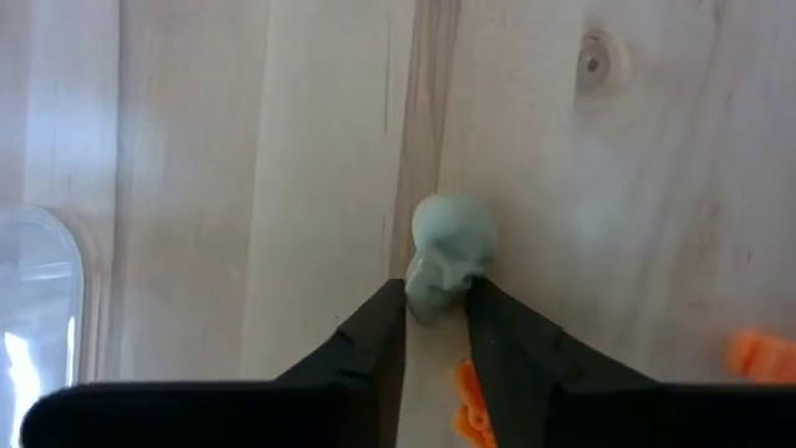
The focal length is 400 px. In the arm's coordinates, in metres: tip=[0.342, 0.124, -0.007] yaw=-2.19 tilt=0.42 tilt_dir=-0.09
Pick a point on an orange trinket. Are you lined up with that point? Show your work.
Orange trinket: pixel (467, 405)
Going straight down, the gripper lands at: (438, 297)
Error right in the image ≈ 0.007 m
Error up in the image ≈ -0.029 m
Image right, in the arm's axes = (cos(yaw), sin(yaw)) = (cos(-2.19), sin(-2.19)) = (-0.580, -0.814)
Image up, in the arm's axes = (-sin(yaw), cos(yaw)) = (0.814, -0.580)
Move = error right * image right + error up * image up = 0.007 * (-0.580, -0.814) + (-0.029) * (0.814, -0.580) = (-0.028, 0.011) m
Target = tip + move = (0.342, 0.124) + (-0.028, 0.011) = (0.314, 0.135) m
Length of the move = sqrt((-0.028)^2 + 0.011^2) = 0.030 m
Lined up (within 0.02 m)? 0.030 >= 0.02, so no
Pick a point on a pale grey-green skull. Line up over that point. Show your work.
Pale grey-green skull: pixel (444, 249)
Going straight down, the gripper lands at: (438, 297)
Error right in the image ≈ 0.003 m
Error up in the image ≈ 0.013 m
Image right, in the arm's axes = (cos(yaw), sin(yaw)) = (cos(-2.19), sin(-2.19)) = (-0.580, -0.814)
Image up, in the arm's axes = (-sin(yaw), cos(yaw)) = (0.814, -0.580)
Move = error right * image right + error up * image up = 0.003 * (-0.580, -0.814) + 0.013 * (0.814, -0.580) = (0.009, -0.010) m
Target = tip + move = (0.342, 0.124) + (0.009, -0.010) = (0.351, 0.114) m
Length of the move = sqrt(0.009^2 + (-0.010)^2) = 0.013 m
Lined up before the move (within 0.02 m)? 0.013 < 0.02, so yes
